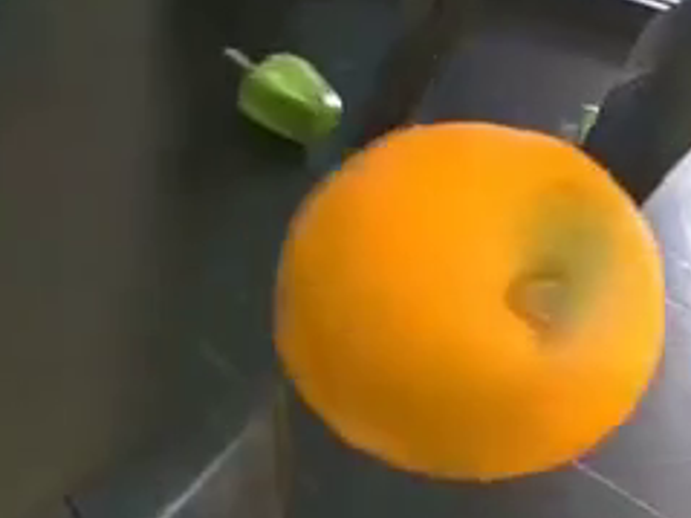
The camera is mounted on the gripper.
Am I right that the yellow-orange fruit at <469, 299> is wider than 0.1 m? no
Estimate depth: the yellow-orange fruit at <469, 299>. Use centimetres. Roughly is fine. around 14 cm
